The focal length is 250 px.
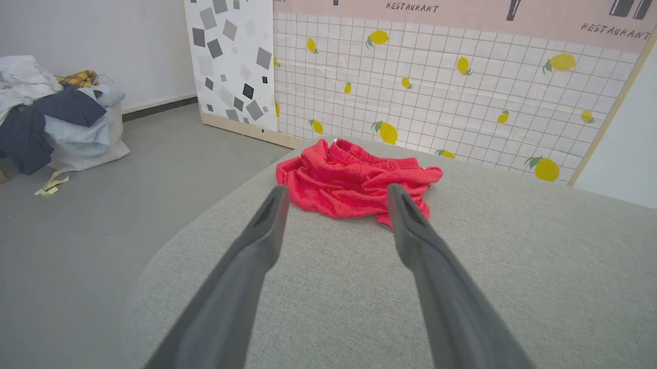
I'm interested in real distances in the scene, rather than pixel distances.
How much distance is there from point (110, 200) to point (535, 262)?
3.992 feet

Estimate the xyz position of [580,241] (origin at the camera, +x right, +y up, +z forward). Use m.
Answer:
(0.337, -0.089, 0.316)

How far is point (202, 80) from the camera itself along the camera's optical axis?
4.561 feet

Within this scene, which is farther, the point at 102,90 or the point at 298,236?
the point at 102,90

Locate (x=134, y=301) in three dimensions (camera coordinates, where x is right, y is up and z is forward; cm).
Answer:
(-20.6, -13.7, 26.1)

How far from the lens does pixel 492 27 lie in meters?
0.777

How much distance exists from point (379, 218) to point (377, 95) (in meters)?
0.808

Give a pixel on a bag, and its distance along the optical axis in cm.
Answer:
(114, 151), 112.2 cm

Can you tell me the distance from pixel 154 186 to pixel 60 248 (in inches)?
14.17

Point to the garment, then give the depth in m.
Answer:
[354,181], 0.350 m

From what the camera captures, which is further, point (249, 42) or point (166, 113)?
point (166, 113)

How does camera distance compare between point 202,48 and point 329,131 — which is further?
point 202,48

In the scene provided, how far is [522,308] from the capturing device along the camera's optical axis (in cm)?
24.1

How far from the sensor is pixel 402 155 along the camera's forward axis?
53.0 cm

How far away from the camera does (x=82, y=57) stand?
1.244 m

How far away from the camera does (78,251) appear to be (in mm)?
699

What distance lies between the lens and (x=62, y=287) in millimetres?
600

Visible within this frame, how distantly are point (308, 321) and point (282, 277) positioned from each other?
0.055 metres

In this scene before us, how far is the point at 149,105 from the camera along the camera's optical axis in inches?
64.38
